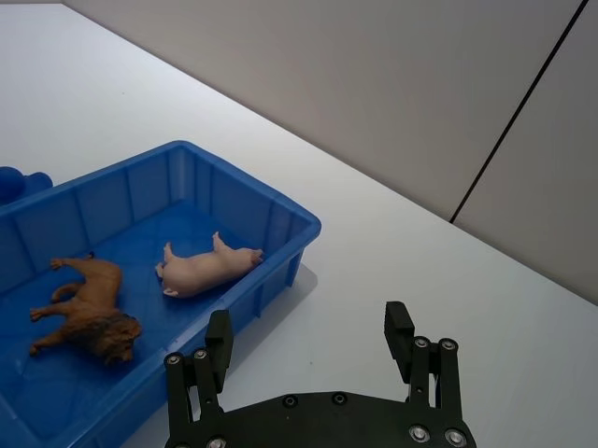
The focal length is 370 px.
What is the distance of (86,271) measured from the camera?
0.930 feet

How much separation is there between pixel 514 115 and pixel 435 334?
0.814 feet

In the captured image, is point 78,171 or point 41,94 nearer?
point 78,171

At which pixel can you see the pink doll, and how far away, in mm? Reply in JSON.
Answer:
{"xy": [207, 267], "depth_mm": 310}

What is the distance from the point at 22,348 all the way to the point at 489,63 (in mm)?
490

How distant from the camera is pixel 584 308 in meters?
0.397

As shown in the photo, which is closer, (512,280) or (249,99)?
(512,280)

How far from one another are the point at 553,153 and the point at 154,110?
1.699ft

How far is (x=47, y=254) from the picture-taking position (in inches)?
11.74

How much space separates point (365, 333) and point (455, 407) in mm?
206

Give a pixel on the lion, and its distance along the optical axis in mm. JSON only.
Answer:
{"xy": [89, 313], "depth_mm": 250}

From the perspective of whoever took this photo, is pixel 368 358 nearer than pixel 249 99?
Yes

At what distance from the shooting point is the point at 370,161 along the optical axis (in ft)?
1.717

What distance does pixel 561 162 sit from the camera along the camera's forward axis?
0.380 m

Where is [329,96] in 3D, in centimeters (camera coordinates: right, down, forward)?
(4.6, -18.2, 52.1)

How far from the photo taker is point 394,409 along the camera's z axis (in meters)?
0.107

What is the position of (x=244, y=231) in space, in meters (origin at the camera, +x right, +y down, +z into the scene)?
(-0.053, 0.008, 0.370)

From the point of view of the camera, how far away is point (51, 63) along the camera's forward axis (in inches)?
23.32

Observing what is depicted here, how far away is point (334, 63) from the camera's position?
1.627 ft
